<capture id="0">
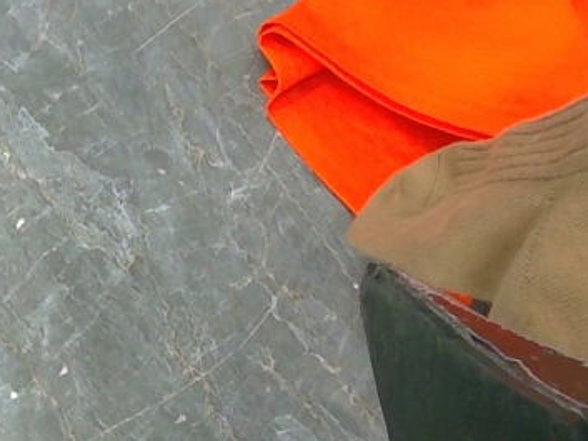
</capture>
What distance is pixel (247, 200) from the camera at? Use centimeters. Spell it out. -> thirty-seven centimetres
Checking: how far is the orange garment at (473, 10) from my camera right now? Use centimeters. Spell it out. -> forty centimetres
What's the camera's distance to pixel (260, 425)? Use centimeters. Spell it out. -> thirty-four centimetres
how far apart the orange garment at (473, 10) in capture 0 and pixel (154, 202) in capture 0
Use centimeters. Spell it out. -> twenty centimetres
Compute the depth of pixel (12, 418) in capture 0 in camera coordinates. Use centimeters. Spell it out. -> thirty centimetres
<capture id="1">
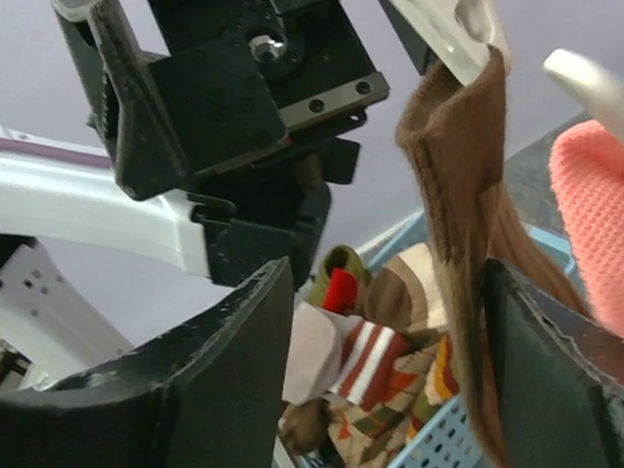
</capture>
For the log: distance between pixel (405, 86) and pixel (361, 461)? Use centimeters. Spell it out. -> forty-seven centimetres
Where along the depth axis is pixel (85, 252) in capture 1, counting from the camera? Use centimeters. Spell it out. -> eighty-eight centimetres
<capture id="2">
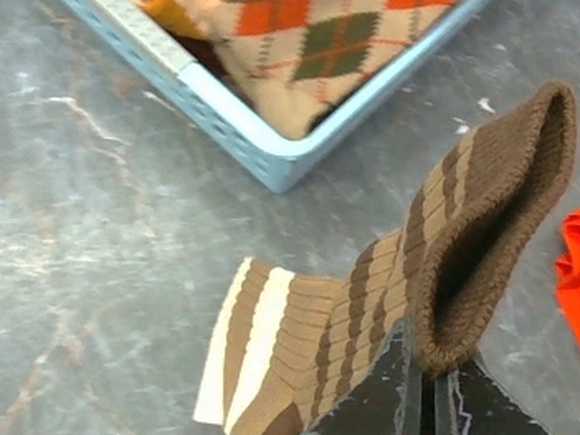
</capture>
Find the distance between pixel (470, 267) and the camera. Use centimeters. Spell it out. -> twelve centimetres
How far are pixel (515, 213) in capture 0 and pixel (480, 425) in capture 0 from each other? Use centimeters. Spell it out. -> fourteen centimetres
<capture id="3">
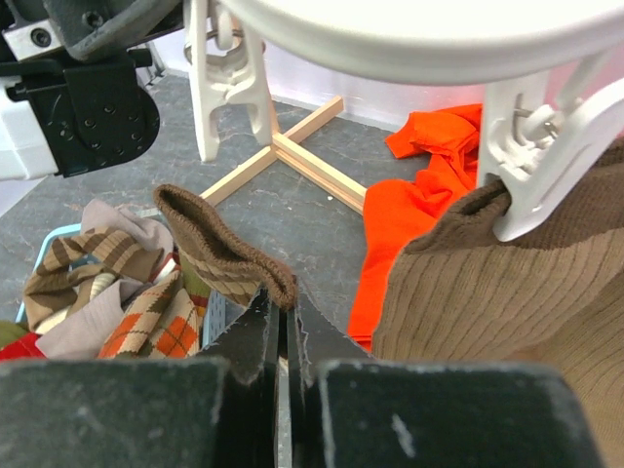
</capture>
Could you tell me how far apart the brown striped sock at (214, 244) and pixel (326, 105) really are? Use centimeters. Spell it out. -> fifty-five centimetres
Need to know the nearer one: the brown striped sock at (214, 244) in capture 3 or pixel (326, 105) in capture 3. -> the brown striped sock at (214, 244) in capture 3
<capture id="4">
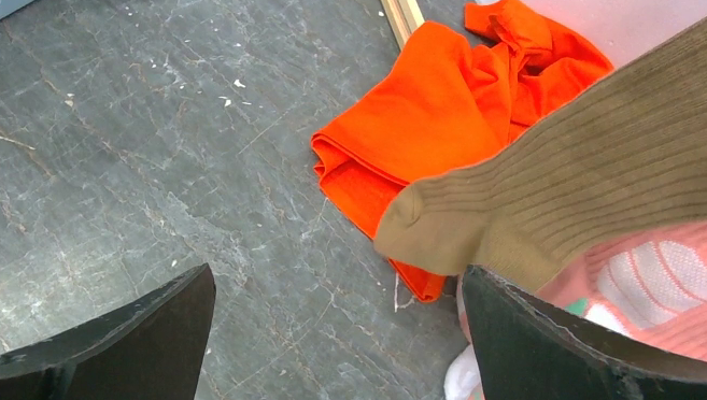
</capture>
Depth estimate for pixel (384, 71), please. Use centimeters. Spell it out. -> fifty-one centimetres
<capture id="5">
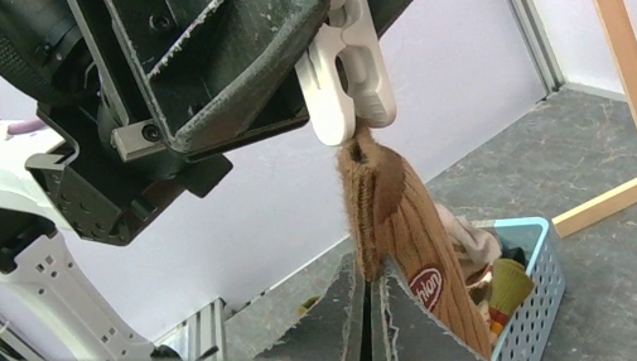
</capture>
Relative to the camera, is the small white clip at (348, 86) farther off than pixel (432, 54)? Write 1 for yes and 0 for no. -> 0
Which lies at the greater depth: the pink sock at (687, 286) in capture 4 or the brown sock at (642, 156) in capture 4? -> the pink sock
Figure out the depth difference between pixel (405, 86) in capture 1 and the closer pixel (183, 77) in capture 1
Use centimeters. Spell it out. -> fifty-three centimetres
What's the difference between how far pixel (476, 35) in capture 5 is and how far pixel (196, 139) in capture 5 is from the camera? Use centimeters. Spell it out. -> seventy-seven centimetres
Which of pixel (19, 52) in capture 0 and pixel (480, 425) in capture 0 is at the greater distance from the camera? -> pixel (19, 52) in capture 0
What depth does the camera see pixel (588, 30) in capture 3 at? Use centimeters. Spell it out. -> six centimetres
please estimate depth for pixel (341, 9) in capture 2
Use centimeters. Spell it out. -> thirty-five centimetres
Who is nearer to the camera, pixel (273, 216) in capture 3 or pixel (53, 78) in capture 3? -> pixel (53, 78) in capture 3
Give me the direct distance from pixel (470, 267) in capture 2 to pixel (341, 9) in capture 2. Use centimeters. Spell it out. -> twenty-five centimetres
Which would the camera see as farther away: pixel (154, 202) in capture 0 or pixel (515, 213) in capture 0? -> pixel (154, 202) in capture 0
